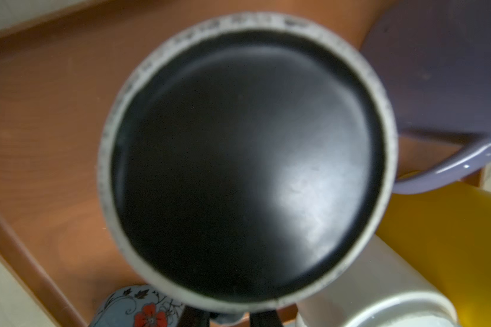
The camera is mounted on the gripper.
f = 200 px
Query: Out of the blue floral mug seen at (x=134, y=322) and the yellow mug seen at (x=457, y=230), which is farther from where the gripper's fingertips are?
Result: yellow mug
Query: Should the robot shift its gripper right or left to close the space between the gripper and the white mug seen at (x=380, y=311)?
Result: right
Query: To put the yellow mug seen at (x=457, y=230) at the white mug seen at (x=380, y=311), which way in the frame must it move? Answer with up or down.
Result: down
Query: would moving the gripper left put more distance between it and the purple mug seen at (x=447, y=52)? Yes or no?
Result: Yes.
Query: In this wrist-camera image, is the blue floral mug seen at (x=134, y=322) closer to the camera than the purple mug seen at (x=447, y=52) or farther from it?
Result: farther
